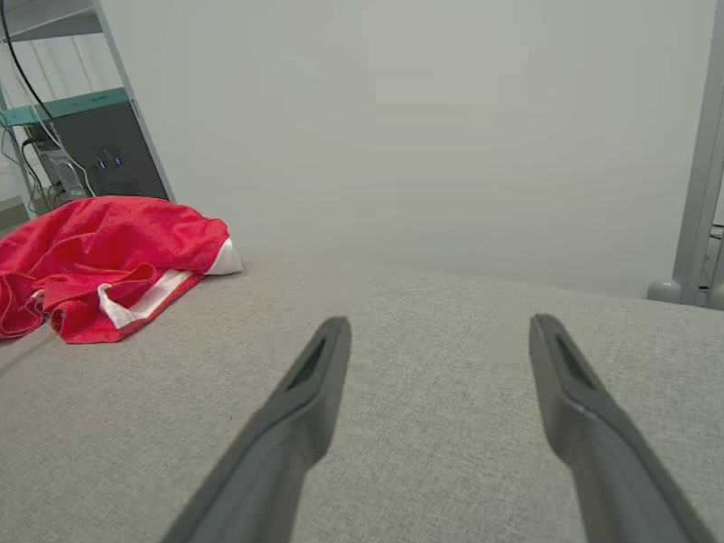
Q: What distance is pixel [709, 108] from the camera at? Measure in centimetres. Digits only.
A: 41.4
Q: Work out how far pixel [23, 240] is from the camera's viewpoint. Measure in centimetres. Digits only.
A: 46.7
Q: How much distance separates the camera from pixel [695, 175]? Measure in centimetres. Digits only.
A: 44.9
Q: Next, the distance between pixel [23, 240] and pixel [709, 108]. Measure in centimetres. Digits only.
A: 70.4
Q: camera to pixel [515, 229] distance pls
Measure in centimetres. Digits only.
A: 61.0
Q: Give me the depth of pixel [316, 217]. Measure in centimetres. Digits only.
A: 83.3
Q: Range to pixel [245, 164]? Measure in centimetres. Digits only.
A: 87.4
